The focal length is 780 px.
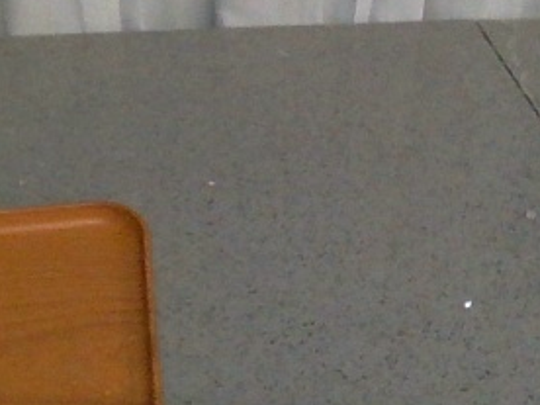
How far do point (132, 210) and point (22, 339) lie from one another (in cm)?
10.2

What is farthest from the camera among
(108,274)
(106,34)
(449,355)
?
(106,34)

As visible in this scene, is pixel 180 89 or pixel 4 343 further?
pixel 180 89

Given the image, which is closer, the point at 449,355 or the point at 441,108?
the point at 449,355

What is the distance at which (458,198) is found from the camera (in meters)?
0.503

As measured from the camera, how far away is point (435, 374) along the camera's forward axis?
39.8cm

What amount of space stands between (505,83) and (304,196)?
0.724 feet

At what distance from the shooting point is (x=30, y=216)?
0.464 meters

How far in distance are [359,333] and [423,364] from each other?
1.39 inches

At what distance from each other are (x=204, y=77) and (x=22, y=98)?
0.143 metres

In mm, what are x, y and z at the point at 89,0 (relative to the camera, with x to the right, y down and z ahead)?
(-155, -173, 647)

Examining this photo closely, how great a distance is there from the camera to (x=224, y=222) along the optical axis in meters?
0.478

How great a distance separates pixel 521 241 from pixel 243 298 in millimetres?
171

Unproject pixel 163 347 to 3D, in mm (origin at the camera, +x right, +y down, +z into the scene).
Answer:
(-55, 73, 402)

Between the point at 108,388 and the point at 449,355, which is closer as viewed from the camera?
the point at 108,388

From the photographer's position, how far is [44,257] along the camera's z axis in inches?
17.60

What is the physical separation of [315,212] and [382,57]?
8.33 inches

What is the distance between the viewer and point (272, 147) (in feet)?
1.775

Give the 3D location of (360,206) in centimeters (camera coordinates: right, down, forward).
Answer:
(5.6, 0.1, 49.4)

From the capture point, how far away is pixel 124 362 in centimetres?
39.3

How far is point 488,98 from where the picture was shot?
1.962 ft

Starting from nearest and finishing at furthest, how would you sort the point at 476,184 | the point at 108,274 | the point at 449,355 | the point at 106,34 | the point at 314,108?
the point at 449,355, the point at 108,274, the point at 476,184, the point at 314,108, the point at 106,34

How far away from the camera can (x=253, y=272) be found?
44.5 centimetres
